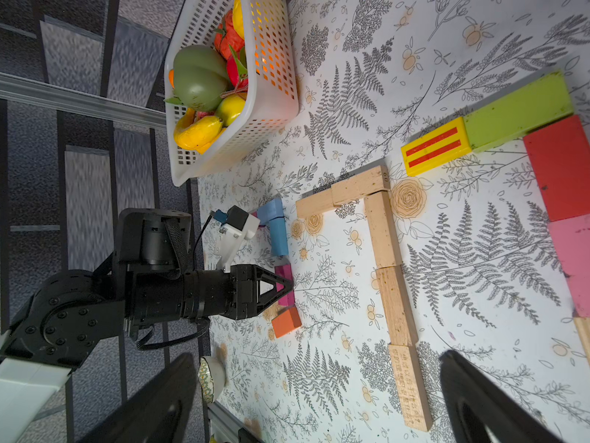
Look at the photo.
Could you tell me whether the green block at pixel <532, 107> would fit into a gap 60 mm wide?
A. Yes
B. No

A.

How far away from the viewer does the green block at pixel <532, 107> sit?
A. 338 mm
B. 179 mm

B.

